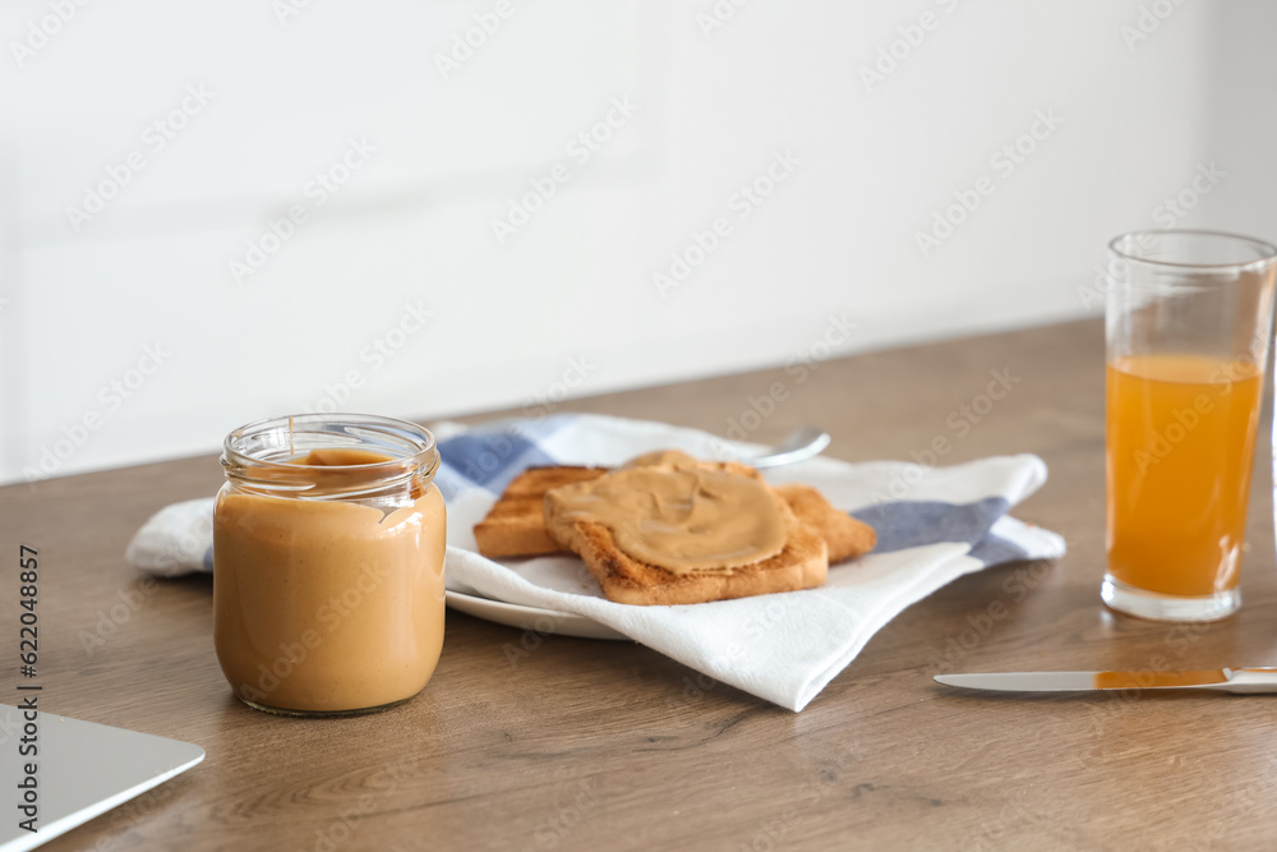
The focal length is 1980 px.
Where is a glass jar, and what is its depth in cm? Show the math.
Position in the image: (328, 562)
Edge pixels: (323, 713), (333, 414)
Size in the image = sqrt((333 - 323)^2 + (713 - 414)^2) = 299 px
True size ≈ 11.1 cm
Distance = focal length * true size / size in the image = 1980 * 11.1 / 299 = 73.5 cm
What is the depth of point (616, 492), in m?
0.861
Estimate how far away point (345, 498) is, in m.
0.736
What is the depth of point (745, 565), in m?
0.811
